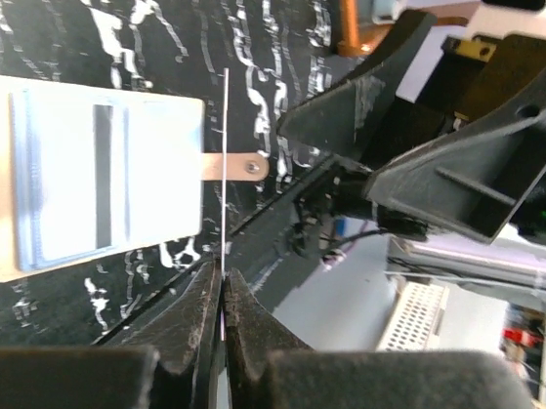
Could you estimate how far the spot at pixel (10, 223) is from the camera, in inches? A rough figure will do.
8 in, roughly.
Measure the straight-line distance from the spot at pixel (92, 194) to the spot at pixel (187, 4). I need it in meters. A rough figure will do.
Somewhere around 0.16 m.
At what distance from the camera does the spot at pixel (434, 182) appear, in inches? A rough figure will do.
I'd say 8 in.
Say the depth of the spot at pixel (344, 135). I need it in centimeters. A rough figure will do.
Its depth is about 27 cm.
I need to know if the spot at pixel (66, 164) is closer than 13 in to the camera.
Yes.
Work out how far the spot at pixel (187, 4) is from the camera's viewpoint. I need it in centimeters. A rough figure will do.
The spot at pixel (187, 4) sits about 30 cm away.
